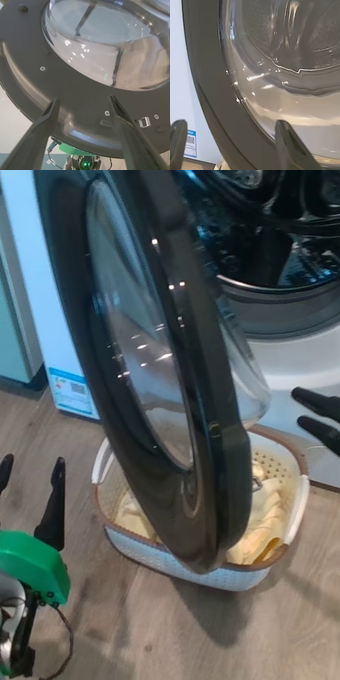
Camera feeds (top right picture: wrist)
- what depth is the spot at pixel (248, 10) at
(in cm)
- 41.0 centimetres
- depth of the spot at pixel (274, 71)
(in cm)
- 47.1 centimetres
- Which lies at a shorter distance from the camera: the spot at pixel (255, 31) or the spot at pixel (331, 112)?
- The spot at pixel (255, 31)
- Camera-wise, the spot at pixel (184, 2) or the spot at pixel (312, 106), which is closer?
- The spot at pixel (184, 2)
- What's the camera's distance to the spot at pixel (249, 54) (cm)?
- 45.2 centimetres
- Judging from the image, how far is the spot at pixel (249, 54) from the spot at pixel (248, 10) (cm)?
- 8.5 centimetres
